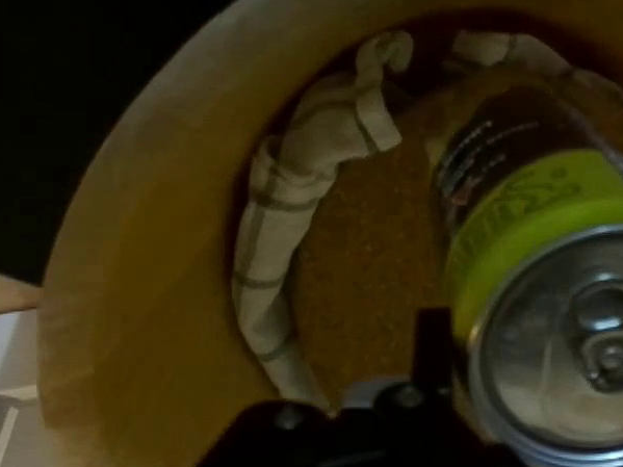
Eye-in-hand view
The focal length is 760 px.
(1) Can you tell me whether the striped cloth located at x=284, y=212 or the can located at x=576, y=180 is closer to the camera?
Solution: The can.
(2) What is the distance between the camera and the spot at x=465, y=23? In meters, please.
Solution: Approximately 0.295 m.
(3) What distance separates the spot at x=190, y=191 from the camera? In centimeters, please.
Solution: Approximately 25.3 cm.
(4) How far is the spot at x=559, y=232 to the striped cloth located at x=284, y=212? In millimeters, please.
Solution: Approximately 188 mm.
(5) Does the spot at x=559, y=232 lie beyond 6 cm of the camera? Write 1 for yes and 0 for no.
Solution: 1
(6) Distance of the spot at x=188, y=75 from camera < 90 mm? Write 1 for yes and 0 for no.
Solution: 0
